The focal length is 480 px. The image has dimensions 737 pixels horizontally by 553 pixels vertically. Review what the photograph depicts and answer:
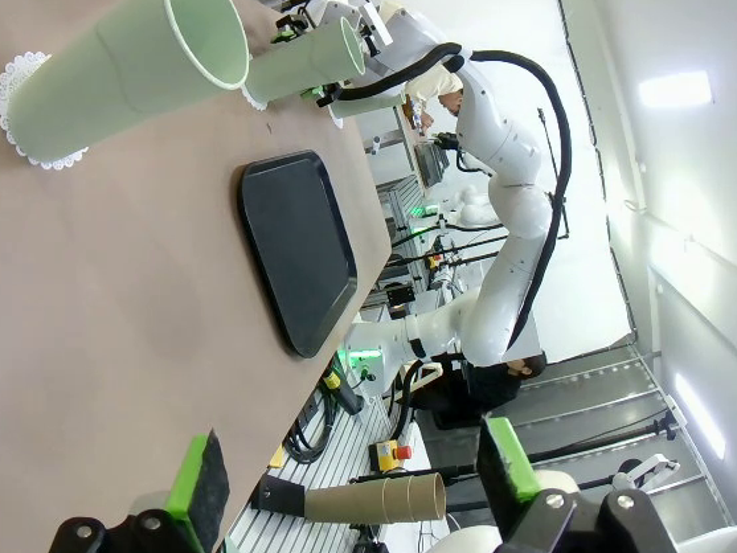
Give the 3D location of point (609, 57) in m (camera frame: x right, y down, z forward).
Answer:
(2.111, -1.898, 3.511)

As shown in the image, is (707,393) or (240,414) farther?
(707,393)

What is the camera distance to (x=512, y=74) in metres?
3.31

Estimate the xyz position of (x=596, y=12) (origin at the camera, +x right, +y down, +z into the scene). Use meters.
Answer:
(1.951, -2.234, 3.323)

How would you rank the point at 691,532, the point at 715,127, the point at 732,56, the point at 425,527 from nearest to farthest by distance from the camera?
the point at 425,527 → the point at 732,56 → the point at 715,127 → the point at 691,532

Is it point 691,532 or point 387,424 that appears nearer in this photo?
point 387,424

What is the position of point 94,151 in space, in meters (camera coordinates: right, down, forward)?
(-0.220, -0.100, 0.332)

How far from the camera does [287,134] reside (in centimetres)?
73.2

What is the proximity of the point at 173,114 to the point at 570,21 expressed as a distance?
4.00m

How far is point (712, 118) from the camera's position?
8.192ft

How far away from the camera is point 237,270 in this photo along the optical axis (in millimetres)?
515

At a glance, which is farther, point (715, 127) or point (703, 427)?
point (703, 427)

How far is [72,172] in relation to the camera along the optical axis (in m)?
0.31

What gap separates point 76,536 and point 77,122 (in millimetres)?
253

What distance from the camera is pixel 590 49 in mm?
3449

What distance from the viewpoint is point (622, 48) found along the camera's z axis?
129.94 inches

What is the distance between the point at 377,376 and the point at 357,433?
151 mm

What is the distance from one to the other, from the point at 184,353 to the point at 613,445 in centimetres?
390.9

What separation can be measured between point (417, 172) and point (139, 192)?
6.794ft

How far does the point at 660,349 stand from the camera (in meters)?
4.02

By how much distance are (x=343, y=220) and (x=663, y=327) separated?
4.15 metres

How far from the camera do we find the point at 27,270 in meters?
0.26

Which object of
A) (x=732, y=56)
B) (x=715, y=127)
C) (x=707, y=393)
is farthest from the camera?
(x=707, y=393)
